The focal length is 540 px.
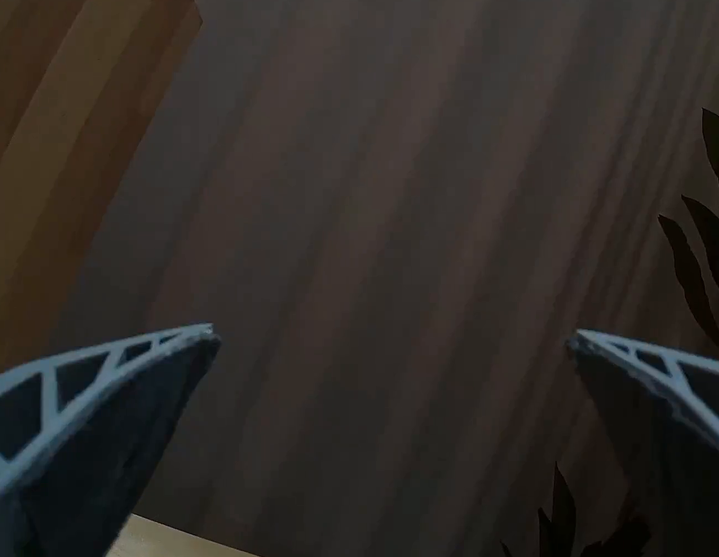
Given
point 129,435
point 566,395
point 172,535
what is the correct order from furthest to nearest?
point 566,395
point 172,535
point 129,435

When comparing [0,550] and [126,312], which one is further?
[126,312]

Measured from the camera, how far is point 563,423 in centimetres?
112.1

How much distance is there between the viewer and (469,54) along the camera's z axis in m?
1.011

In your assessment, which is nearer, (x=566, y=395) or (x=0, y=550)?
(x=0, y=550)

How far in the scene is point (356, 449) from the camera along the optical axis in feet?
3.411

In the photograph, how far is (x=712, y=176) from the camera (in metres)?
1.166

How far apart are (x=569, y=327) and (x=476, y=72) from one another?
1.833ft

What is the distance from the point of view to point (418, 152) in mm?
1002

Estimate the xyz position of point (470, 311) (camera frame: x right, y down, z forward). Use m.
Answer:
(0.216, 0.069, 1.058)

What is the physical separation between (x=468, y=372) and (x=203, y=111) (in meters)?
0.708

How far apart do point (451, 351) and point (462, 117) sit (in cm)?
46.3

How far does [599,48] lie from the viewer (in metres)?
1.091

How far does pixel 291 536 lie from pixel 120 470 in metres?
1.043

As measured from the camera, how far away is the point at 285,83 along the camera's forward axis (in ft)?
3.196

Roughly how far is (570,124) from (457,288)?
43.7cm

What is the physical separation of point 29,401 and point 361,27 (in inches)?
40.85

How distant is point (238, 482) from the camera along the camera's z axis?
1001 millimetres

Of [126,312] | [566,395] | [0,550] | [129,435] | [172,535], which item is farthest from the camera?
[566,395]

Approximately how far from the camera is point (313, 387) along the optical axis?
1.003 meters

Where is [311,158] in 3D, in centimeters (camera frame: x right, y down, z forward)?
(-9.3, -21.8, 99.3)

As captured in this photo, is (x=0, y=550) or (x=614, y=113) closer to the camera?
(x=0, y=550)

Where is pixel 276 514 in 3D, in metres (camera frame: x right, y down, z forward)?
(-0.151, 0.431, 1.017)
